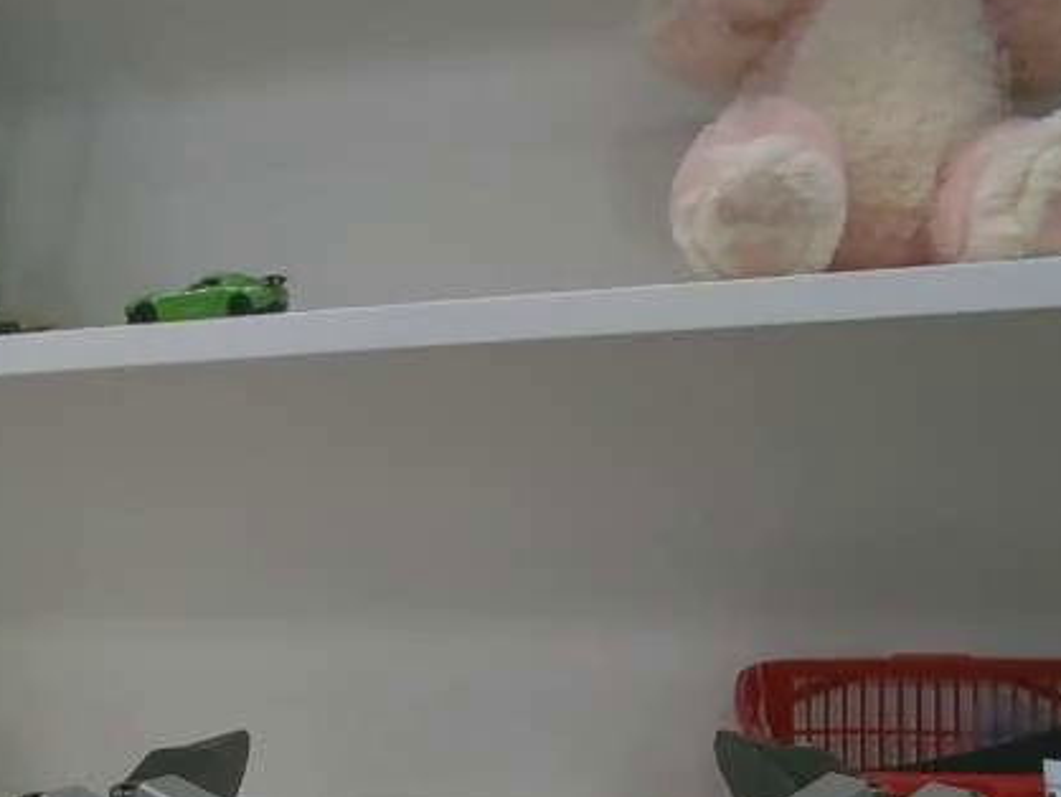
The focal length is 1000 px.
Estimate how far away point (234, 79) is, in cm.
65.3
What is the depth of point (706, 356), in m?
0.622
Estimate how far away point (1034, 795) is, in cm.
44.5
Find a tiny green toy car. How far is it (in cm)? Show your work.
Pixel: (229, 293)
Edge pixels: (137, 302), (286, 289)
Span in pixels = √((286 − 137)² + (302 − 289)²) = 150 px
Physical span ≈ 7.7 cm
Depth = focal length × physical span ÷ span in pixels = 1000 × 7.7 ÷ 150 = 51.3 cm
